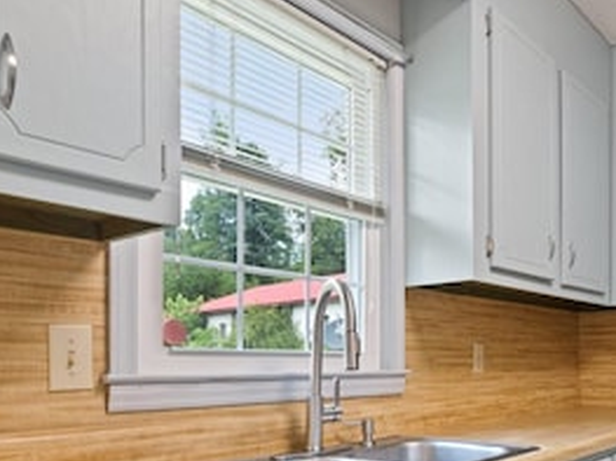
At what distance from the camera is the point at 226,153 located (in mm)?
1775

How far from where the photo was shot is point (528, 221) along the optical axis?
214cm

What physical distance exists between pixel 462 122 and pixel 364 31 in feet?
1.29

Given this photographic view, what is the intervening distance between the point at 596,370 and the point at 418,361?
1.27 m

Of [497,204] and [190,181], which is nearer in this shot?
[190,181]

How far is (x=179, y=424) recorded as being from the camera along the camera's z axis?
149 cm

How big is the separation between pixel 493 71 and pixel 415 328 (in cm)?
85

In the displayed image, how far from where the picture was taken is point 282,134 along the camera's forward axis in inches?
76.1

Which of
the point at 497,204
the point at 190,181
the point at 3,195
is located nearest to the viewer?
the point at 3,195

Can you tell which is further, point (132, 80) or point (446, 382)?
point (446, 382)

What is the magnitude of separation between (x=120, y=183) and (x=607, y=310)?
238 centimetres

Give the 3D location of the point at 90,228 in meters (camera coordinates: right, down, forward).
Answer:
(-0.39, 0.01, 1.41)

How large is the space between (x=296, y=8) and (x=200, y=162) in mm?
544

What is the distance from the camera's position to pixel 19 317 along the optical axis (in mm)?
1346

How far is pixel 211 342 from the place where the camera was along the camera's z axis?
1.69 meters

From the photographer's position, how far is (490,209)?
199 centimetres

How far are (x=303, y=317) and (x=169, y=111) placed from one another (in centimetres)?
79

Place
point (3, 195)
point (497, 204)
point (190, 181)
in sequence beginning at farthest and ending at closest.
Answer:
point (497, 204) → point (190, 181) → point (3, 195)

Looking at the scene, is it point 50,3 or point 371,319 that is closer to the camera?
point 50,3

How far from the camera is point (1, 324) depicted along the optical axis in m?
1.32

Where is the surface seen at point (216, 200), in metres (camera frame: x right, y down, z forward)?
(-0.20, -0.06, 1.77)

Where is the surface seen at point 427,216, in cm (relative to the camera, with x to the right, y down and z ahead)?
(39, -4, 207)

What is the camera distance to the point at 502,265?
6.57 feet
